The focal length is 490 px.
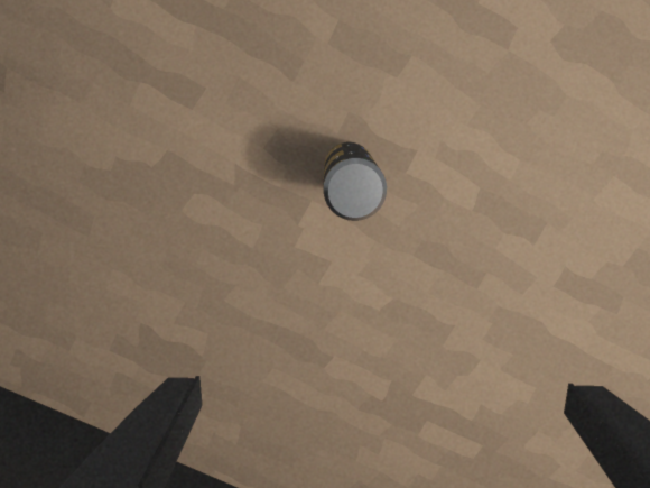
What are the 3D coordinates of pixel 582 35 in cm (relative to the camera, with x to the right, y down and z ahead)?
(25.8, -20.9, 49.1)

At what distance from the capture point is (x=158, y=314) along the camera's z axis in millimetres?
585

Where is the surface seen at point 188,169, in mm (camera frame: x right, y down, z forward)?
(-148, -80, 533)

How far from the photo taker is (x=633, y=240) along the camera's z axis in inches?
21.89

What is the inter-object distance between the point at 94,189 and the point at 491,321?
481mm

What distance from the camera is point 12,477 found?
23.07 inches

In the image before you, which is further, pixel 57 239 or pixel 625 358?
pixel 625 358

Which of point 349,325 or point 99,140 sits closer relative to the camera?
point 99,140

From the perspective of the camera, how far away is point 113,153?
52.8 cm

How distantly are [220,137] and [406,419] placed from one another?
1.364ft

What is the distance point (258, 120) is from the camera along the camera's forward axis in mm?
517

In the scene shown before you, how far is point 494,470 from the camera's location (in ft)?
2.144

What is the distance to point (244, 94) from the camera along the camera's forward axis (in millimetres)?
509

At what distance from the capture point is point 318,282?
0.572 metres

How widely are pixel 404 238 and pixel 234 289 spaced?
0.206 m

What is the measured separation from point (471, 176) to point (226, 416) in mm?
422
